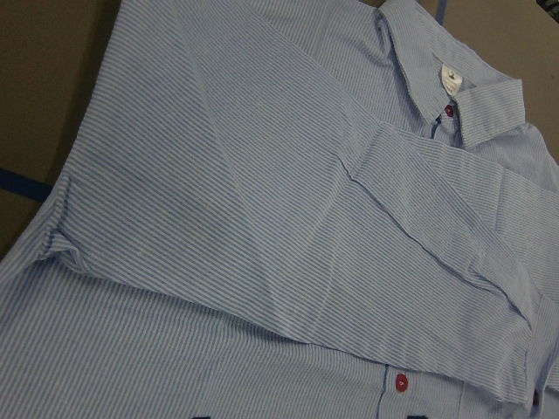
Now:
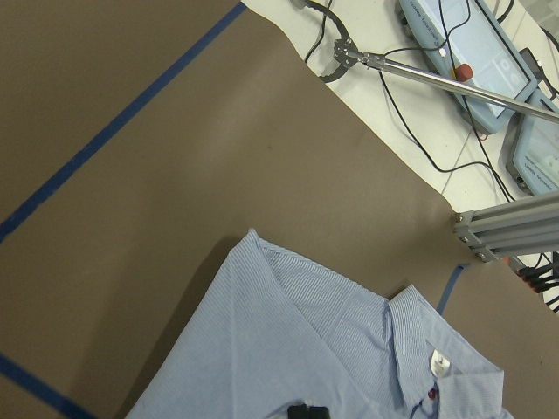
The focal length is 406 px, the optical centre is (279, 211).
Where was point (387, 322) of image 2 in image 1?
[383, 33]
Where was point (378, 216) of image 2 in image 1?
out of view
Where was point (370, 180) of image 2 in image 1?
out of view
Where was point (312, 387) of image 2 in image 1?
[310, 108]
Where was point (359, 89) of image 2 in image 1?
out of view
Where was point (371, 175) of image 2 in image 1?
out of view
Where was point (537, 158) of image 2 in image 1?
out of view
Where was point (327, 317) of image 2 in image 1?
[307, 29]
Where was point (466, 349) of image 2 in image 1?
[477, 62]
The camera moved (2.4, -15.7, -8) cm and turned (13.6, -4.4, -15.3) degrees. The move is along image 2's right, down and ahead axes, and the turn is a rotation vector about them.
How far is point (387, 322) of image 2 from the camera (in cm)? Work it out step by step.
Same point in image 1: (383, 33)
Lens distortion: small
Corrected for the turn = (383, 33) rotated by (-13.6, 4.4, 15.3) degrees = (439, 170)
Parallax in y = 170 - 322 = -152 px
Pixels from centre = 170 - 211 = -41 px
Depth = (focal length * move down - pixels from centre * move ahead) / parallax = (406 * (-15.7) - (-41) * (-8)) / (-152) = (-6374.2 - 328) / (-152) = -6702.2 / (-152) = 44.1 cm
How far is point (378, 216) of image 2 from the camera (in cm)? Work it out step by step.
Same point in image 1: out of view, so can't triangulate
Estimated depth ≈ 47.0 cm
